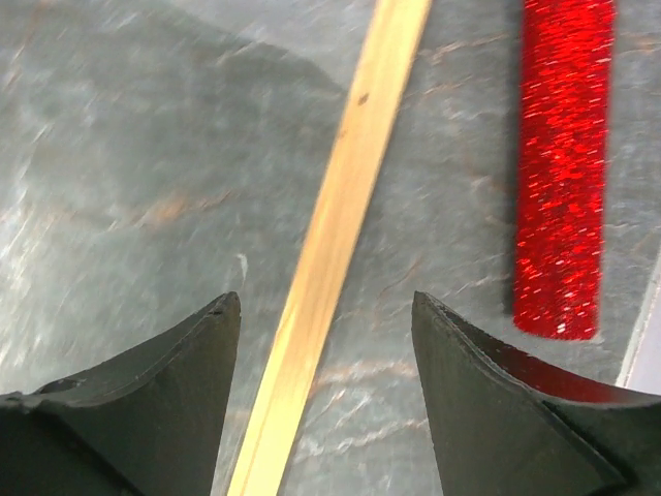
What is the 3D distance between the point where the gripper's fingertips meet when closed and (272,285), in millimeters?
74

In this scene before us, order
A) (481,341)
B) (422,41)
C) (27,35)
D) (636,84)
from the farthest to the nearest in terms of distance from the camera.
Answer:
(636,84) > (422,41) > (27,35) > (481,341)

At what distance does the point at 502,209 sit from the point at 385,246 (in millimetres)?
67

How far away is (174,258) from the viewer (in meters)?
0.209

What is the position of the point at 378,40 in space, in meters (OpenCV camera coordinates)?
(0.023, -0.100, 0.216)

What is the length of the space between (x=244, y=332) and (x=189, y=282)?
36mm

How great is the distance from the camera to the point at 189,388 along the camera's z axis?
0.095 metres

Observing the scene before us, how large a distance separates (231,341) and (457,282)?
0.461ft

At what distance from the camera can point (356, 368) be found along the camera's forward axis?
230mm

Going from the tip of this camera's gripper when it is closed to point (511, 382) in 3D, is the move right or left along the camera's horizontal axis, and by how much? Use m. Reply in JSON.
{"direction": "right", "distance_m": 0.032}

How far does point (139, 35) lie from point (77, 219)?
0.087 m

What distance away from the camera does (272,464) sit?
22.4 centimetres

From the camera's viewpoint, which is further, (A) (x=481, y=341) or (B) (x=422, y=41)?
(B) (x=422, y=41)

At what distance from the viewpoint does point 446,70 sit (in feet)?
0.740

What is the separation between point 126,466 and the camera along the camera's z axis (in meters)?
0.067

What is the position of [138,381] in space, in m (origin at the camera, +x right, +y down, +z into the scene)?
(-0.033, 0.023, 0.077)

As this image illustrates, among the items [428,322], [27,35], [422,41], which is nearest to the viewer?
[428,322]

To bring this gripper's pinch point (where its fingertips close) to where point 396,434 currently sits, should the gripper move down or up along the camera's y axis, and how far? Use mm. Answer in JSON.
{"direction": "down", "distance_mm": 82}

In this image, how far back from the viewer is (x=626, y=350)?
0.259 meters

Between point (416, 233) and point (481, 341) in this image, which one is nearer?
point (481, 341)

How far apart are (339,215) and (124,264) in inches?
4.06

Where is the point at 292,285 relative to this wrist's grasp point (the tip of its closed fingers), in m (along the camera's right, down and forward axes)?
(-0.017, 0.001, 0.070)

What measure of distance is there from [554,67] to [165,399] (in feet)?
0.694

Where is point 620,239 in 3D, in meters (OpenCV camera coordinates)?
(0.165, -0.005, 0.252)

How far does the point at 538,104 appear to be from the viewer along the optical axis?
0.210 meters

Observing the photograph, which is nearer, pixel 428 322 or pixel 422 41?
pixel 428 322

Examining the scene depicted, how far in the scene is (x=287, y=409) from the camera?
0.224 metres
